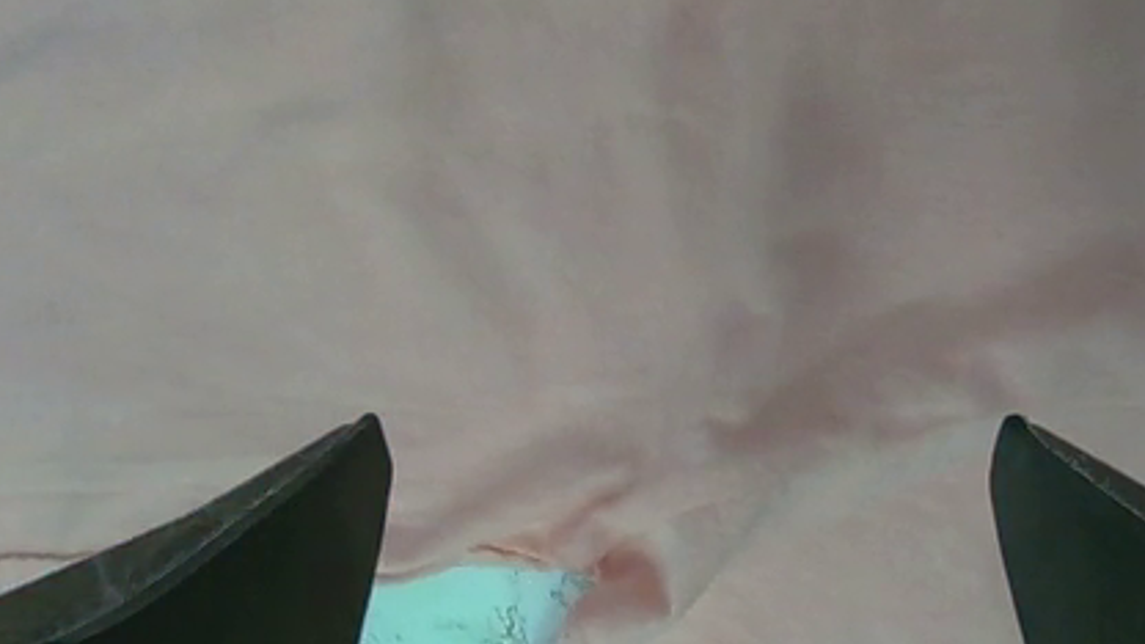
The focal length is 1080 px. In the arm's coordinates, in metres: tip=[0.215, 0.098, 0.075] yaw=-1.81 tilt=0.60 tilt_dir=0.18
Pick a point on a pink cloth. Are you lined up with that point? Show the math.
Pink cloth: pixel (694, 75)
Where the gripper would land if lowered straight down: (776, 305)
Error right in the picture ≈ -0.015 m
Error up in the picture ≈ 0.043 m
Picture right, in the arm's axes = (cos(yaw), sin(yaw)) = (cos(-1.81), sin(-1.81)) = (-0.237, -0.972)
Picture up, in the arm's axes = (-sin(yaw), cos(yaw)) = (0.972, -0.237)
Move = error right × picture right + error up × picture up = -0.015 × (-0.237, -0.972) + 0.043 × (0.972, -0.237) = (0.045, 0.004) m
Target = tip + move = (0.215, 0.098) + (0.045, 0.004) = (0.260, 0.102) m
Length of the move = √(0.045² + 0.004²) = 0.045 m
Lined up (within 0.02 m)? 0.045 ≥ 0.02, so no
